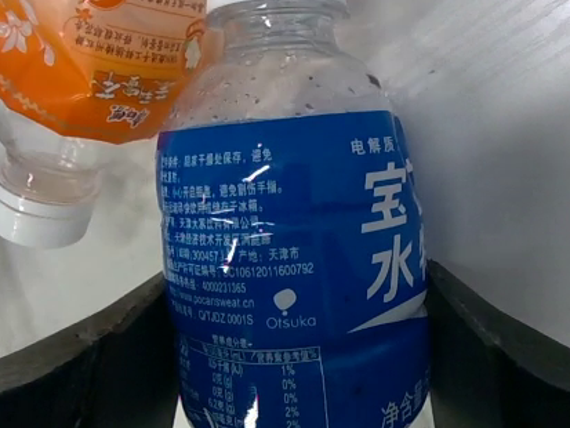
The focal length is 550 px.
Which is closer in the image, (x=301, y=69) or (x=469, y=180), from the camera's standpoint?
(x=301, y=69)

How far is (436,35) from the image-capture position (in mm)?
139

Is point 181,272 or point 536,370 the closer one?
point 536,370

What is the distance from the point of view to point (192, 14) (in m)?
0.143

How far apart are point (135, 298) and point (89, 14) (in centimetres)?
6.8

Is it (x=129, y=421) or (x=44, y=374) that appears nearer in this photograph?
(x=44, y=374)

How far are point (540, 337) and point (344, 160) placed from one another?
47 mm

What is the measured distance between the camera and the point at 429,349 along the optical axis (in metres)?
0.122

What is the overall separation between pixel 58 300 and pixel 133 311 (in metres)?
0.139

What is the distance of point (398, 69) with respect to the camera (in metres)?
0.145

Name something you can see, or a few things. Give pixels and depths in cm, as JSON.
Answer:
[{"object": "blue-label bottle", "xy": [296, 257], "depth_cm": 10.3}, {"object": "orange bottle", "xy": [89, 8], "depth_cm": 13.1}]

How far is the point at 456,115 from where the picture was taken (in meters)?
0.140

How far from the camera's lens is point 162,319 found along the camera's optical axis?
12.1 centimetres

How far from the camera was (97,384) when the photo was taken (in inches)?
3.50

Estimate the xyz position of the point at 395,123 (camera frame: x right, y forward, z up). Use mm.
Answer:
(24, 118, 20)

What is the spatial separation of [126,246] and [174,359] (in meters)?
0.090

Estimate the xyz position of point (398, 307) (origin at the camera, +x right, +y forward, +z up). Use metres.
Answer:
(0.023, 0.111, -0.019)

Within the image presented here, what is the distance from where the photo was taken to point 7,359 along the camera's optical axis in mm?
91
